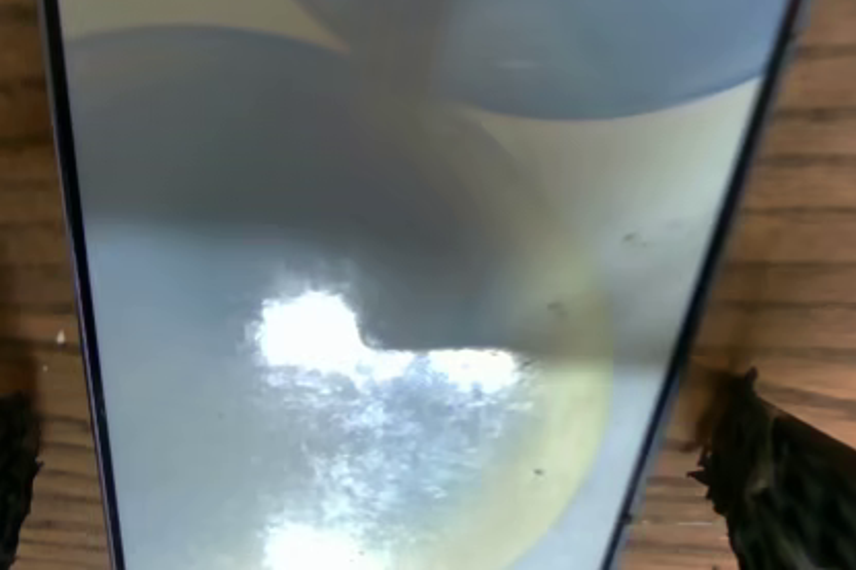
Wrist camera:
Distance of the phone at [412, 75] from the gripper fingertips, in centimetres? Return JSON.
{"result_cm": 5.4}
